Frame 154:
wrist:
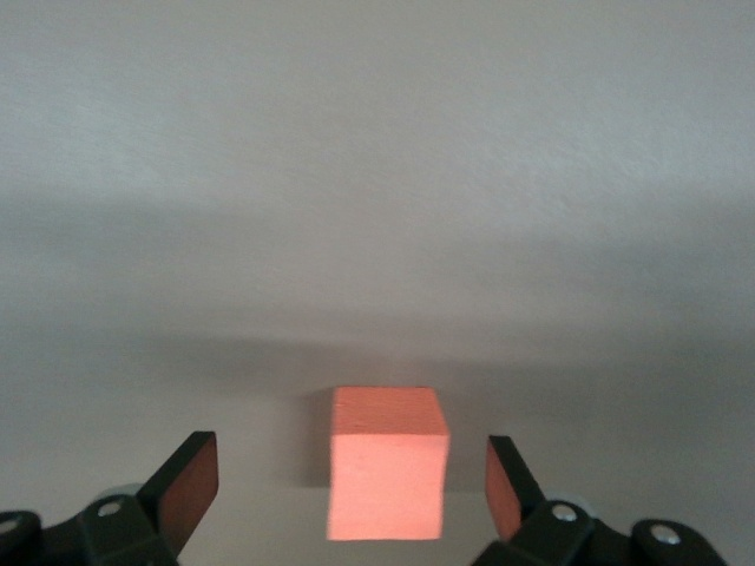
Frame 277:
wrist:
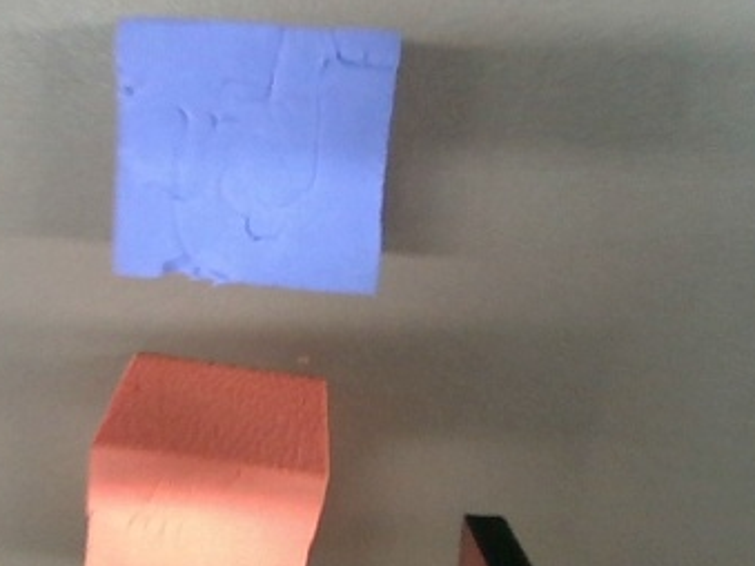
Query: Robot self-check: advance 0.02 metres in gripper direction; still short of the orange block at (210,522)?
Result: yes
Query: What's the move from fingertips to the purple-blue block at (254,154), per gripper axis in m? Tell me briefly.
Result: It's 0.009 metres to the right, 0.078 metres up and 0.036 metres forward.
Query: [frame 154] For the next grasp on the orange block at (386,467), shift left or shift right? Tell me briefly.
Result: It's right for the orange block at (386,467).
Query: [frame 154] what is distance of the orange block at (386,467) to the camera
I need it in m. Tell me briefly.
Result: It's 0.233 metres away.
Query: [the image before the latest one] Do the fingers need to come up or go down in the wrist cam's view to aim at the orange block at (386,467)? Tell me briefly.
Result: Move the hand down.
